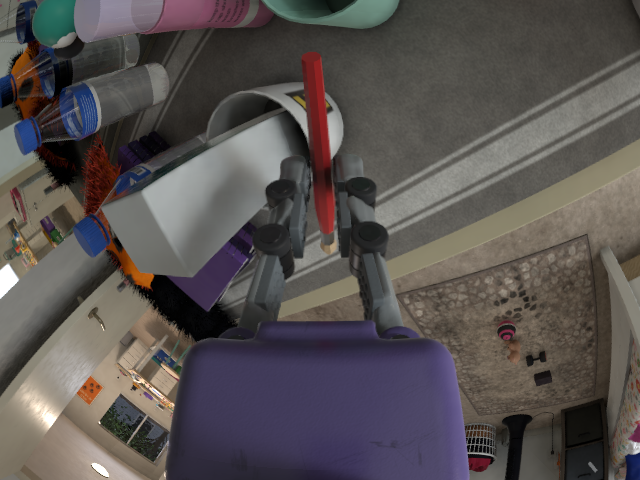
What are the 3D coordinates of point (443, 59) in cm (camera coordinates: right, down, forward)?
(10.3, -15.0, 19.6)

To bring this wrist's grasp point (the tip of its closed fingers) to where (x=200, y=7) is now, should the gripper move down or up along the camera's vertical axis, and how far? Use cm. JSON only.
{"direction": "up", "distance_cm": 13.5}

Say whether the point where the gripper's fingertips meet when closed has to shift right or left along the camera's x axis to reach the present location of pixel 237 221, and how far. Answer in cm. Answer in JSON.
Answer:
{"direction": "left", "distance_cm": 4.8}

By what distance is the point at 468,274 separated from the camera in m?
1.271

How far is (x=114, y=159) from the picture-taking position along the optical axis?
0.443 m

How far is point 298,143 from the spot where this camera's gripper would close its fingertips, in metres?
0.113

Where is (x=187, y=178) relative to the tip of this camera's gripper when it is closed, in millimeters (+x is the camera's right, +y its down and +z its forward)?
(-66, -7, 4)

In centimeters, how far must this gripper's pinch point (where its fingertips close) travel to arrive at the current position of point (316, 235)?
23.6

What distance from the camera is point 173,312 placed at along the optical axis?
0.535 metres

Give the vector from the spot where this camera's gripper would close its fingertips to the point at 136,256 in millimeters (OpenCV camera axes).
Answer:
(-109, 33, 21)

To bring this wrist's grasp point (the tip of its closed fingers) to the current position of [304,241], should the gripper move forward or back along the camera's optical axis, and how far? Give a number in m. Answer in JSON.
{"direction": "back", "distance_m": 0.018}

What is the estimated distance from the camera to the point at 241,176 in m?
0.167

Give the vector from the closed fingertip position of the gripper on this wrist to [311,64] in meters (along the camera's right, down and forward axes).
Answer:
(-0.003, -0.028, -0.053)

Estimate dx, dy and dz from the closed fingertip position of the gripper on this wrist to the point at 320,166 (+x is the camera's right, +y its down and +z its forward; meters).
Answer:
(-0.001, -0.008, -0.004)

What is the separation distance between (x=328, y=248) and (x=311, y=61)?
0.165 metres

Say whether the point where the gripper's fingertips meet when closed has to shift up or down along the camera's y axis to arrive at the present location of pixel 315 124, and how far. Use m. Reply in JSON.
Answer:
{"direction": "up", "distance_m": 0.018}

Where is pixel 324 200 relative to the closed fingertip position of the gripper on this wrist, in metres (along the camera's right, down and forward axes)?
(0.002, 0.003, 0.024)

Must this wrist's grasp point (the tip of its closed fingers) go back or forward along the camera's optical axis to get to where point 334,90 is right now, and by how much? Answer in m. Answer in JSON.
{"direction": "forward", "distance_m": 0.121}
